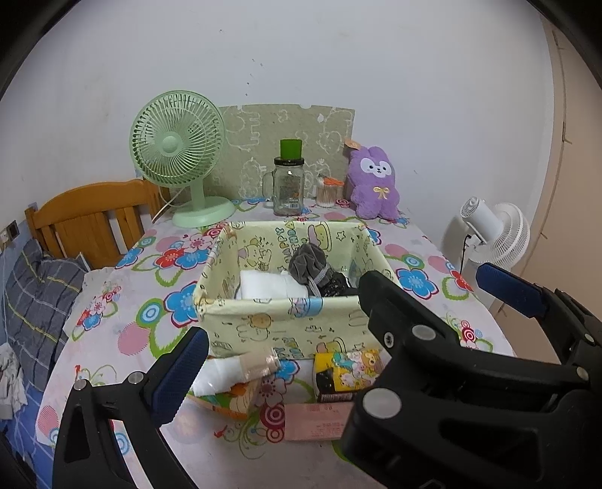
Input: Which is at a greater distance from the camera, the spot at pixel (161, 343) or the spot at pixel (164, 392)?
Output: The spot at pixel (161, 343).
Input: Would the spot at pixel (163, 430) be farther from the viewpoint than the spot at pixel (297, 88)?
Output: No.
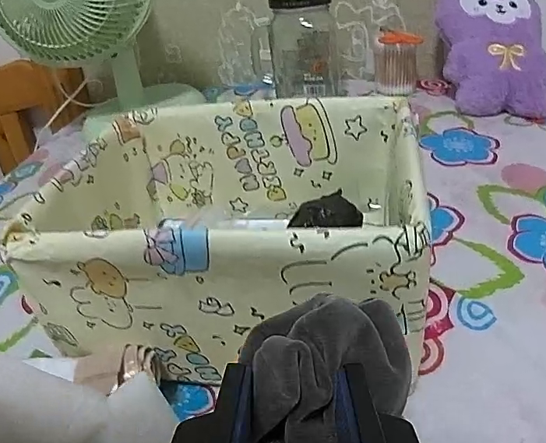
Input: Which is at a greater distance from the camera, the spot at pixel (308, 437) or the spot at pixel (75, 339)?
Output: The spot at pixel (75, 339).
Input: Would the spot at pixel (258, 131) be farther from the viewpoint than the spot at pixel (368, 250)?
Output: Yes.
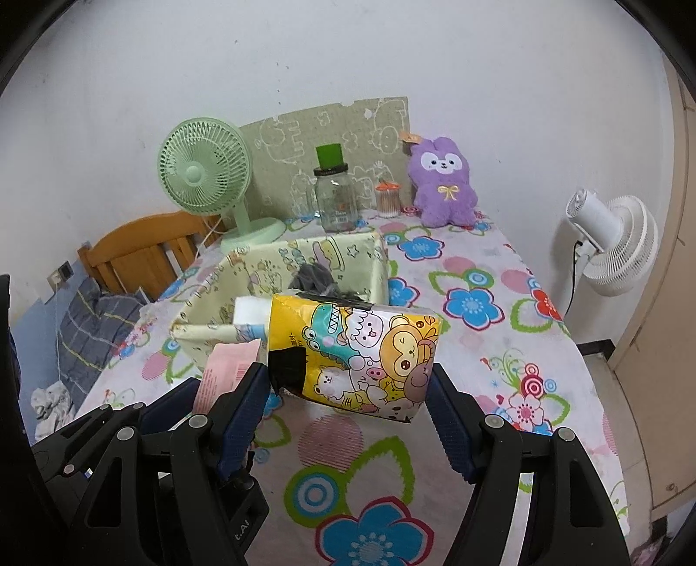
Input: Which is at a greater distance from the camera, the spot at pixel (172, 240) or the spot at pixel (189, 500)?
Output: The spot at pixel (172, 240).
Input: Would the spot at pixel (531, 319) be farther from the viewpoint than the spot at pixel (248, 382)?
Output: Yes.
